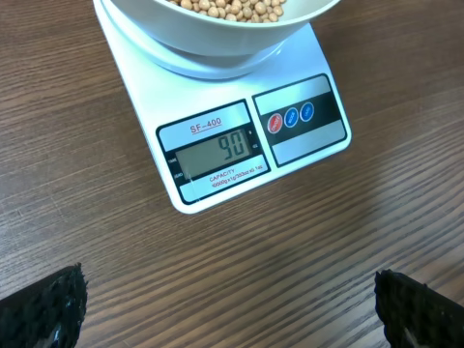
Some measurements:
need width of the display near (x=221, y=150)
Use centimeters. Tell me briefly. Close to 2 centimetres.
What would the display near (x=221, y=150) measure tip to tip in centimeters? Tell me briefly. Roughly 5 centimetres.
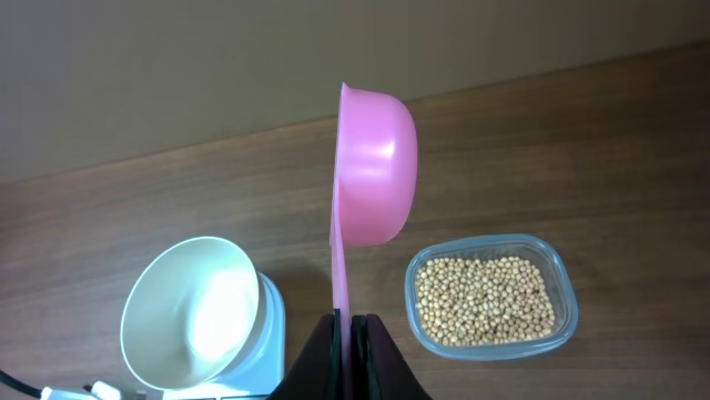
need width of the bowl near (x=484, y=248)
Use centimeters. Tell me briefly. Close to 16 centimetres.
